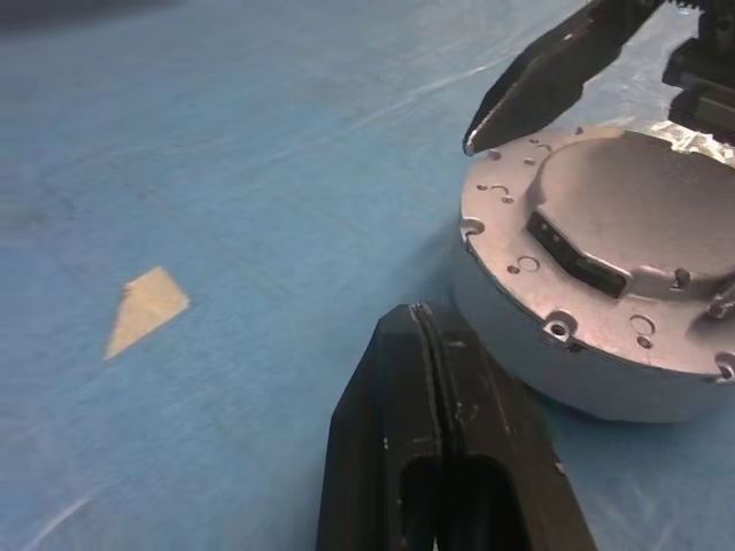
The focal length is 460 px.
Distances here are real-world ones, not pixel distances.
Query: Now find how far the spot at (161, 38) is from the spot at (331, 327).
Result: 27.7 cm
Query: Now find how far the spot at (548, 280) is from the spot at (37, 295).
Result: 16.2 cm
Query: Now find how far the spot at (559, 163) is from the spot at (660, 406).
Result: 6.6 cm
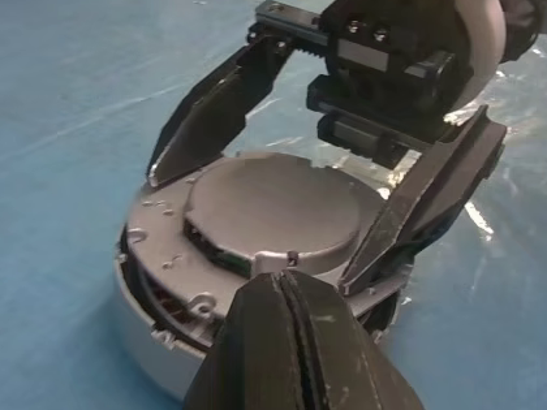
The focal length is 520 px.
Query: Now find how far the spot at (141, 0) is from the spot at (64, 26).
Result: 10.7 cm
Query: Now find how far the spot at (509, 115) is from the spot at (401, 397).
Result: 38.0 cm
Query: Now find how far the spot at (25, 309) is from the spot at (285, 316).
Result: 12.8 cm
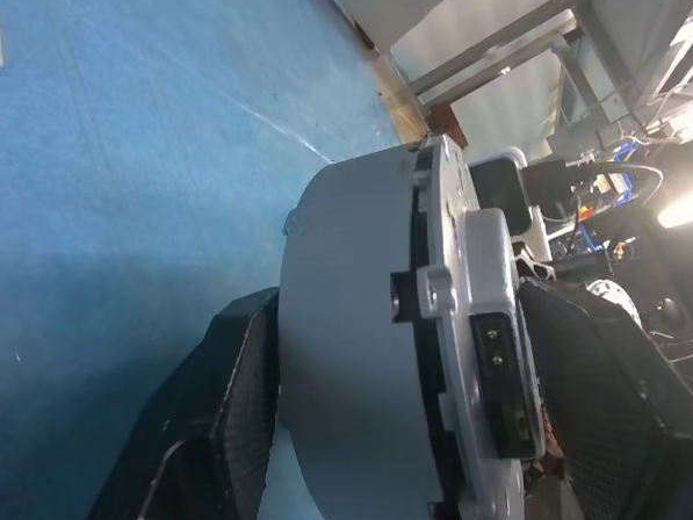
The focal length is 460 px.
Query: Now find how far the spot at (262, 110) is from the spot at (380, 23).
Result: 63.9 cm
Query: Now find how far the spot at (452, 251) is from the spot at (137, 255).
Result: 9.3 cm
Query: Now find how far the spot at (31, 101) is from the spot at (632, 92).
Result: 100.3 cm
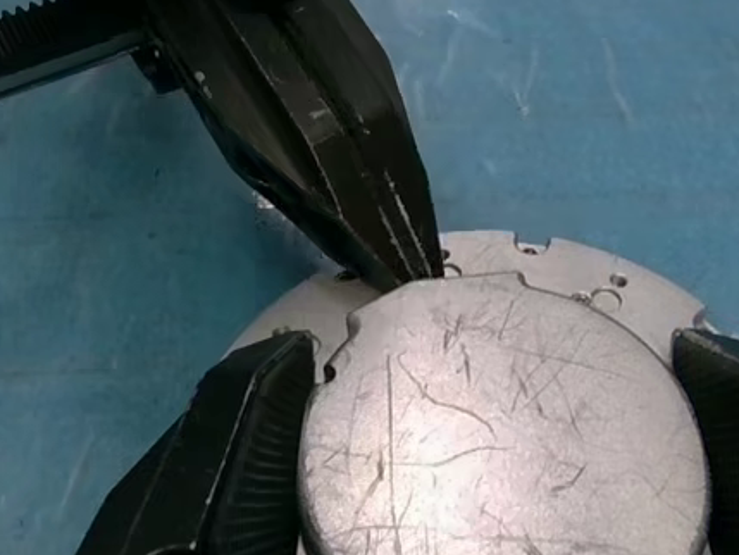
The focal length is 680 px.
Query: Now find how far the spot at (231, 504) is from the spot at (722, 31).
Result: 24.9 cm
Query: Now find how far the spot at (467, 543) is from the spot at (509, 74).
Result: 17.7 cm
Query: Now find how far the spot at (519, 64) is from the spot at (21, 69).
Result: 14.9 cm
